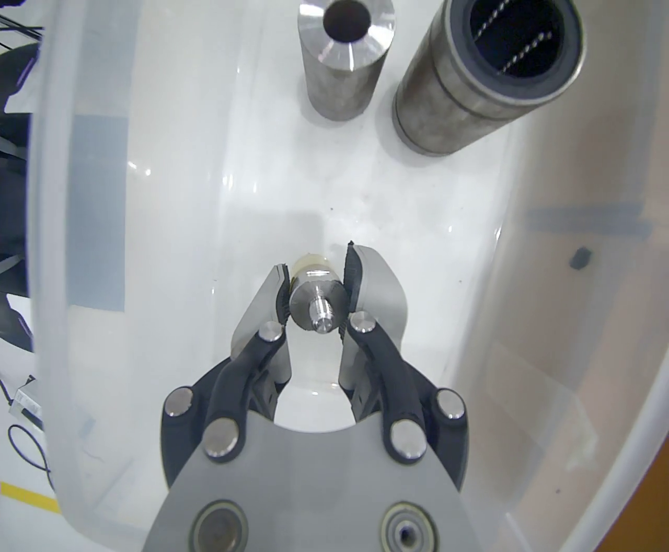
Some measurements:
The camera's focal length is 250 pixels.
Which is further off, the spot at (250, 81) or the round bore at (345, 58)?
spot at (250, 81)
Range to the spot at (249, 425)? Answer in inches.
2.4
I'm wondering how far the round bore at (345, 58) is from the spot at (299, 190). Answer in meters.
0.072
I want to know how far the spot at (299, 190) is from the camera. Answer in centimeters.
15.0
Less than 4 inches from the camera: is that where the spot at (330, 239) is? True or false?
false
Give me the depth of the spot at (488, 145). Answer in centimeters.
14.4
